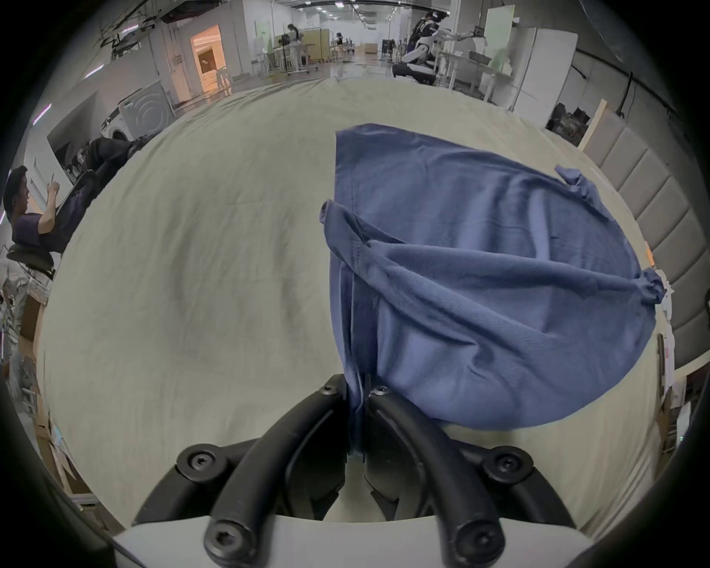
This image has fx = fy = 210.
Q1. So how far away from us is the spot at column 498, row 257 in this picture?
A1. About 12.8 cm.

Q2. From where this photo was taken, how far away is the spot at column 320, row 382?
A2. About 11.2 cm.

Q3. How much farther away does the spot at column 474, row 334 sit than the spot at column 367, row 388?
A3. About 2.9 cm.

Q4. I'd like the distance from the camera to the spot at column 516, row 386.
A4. About 10.7 cm.

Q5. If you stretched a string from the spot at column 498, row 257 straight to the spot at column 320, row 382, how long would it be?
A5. About 14.5 cm.

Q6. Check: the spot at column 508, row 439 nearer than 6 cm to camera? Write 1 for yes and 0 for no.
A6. 0

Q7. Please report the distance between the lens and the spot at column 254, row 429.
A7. About 9.7 cm.

